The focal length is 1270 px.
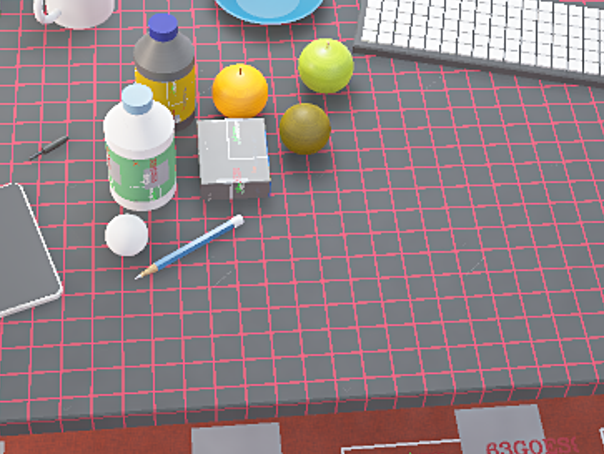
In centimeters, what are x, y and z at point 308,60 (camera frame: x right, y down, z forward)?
(0.7, -18.7, 142.4)

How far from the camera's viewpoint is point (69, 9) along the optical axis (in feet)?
4.852

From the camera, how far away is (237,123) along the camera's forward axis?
139.0 cm

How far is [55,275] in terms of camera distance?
1.285 meters

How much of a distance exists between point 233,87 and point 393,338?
1.091 feet

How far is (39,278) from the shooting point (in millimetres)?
1281

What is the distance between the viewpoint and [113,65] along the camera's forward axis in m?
1.471

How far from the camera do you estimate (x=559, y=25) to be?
1.527 metres

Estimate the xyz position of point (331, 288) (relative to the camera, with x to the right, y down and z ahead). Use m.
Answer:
(0.031, 0.063, 1.301)

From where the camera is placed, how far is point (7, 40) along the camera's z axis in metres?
1.486

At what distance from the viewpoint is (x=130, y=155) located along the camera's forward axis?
50.23 inches

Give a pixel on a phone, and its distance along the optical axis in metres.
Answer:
(5, 250), 1.300 metres

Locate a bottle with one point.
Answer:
[168,69]
